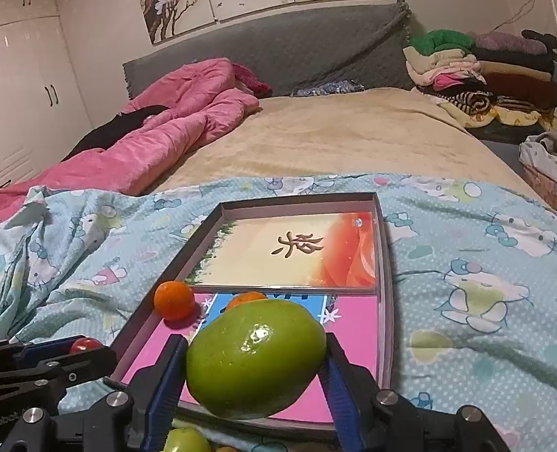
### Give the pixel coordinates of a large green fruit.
<256, 360>

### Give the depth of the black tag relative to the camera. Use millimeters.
Can't see any black tag

